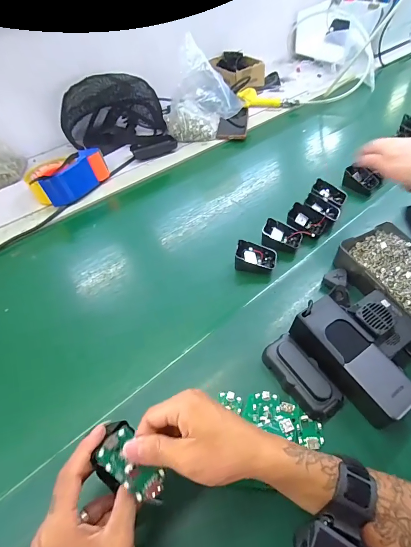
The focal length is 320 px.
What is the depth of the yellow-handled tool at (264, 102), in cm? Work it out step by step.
Edges: (239, 99), (298, 100)
True size parallel to the image plane ≈ 17.1 cm
Size in the image = √((298 - 239)² + (100 - 99)²) = 59 px
Depth = focal length · true size / size in the image = 320 · 17.1 / 59 = 92.7 cm
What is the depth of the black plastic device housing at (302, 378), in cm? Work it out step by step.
Edges: (269, 344), (334, 414)
True size parallel to the image plane ≈ 12.1 cm
Size in the image = √((334 - 269)² + (414 - 344)²) = 96 px
Depth = focal length · true size / size in the image = 320 · 12.1 / 96 = 40.3 cm
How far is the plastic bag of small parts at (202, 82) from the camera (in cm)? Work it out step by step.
Edges: (189, 32), (189, 142)
True size parallel to the image plane ≈ 25.8 cm
Size in the image = 142 - 32 = 110 px
Depth = focal length · true size / size in the image = 320 · 25.8 / 110 = 75.1 cm
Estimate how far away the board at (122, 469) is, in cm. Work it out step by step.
Edges: (105, 426), (161, 502)
True size parallel to the image plane ≈ 8.3 cm
Size in the image = √((161 - 105)² + (502 - 426)²) = 94 px
Depth = focal length · true size / size in the image = 320 · 8.3 / 94 = 28.3 cm
